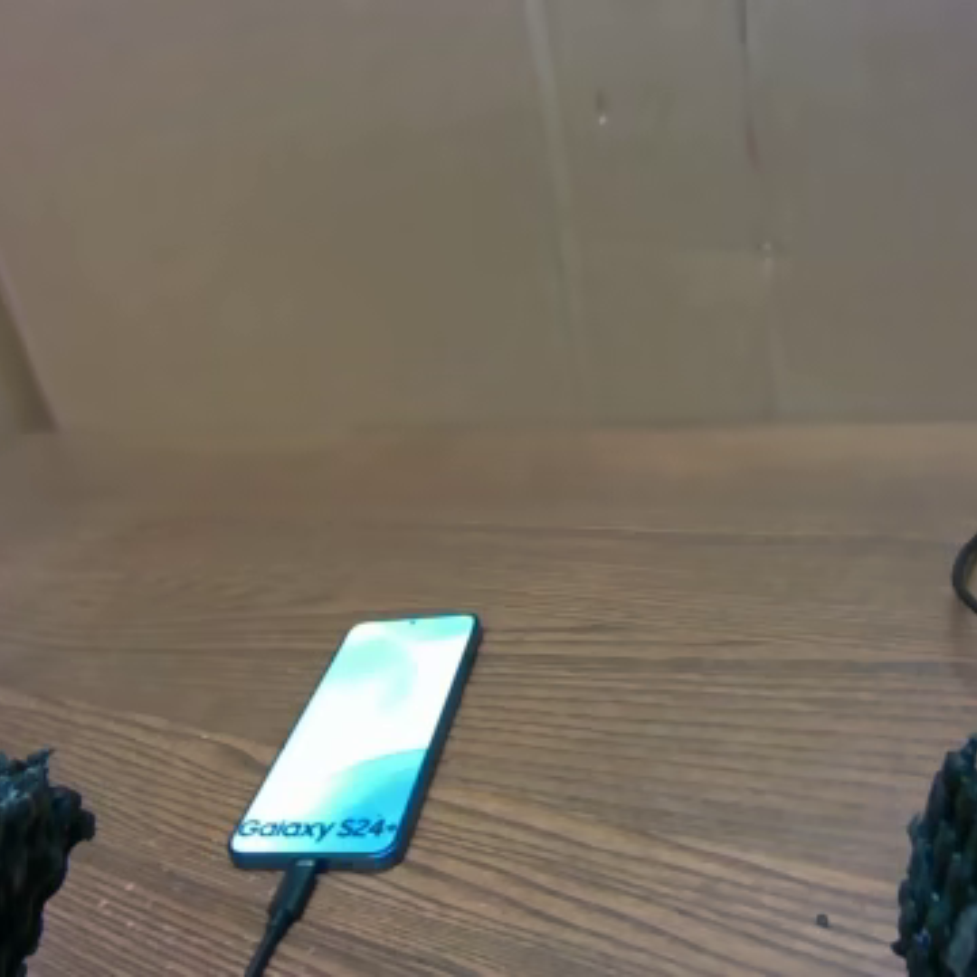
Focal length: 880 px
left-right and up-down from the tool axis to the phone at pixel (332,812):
68 millimetres to the left and 198 millimetres down
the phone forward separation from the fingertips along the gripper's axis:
197 millimetres
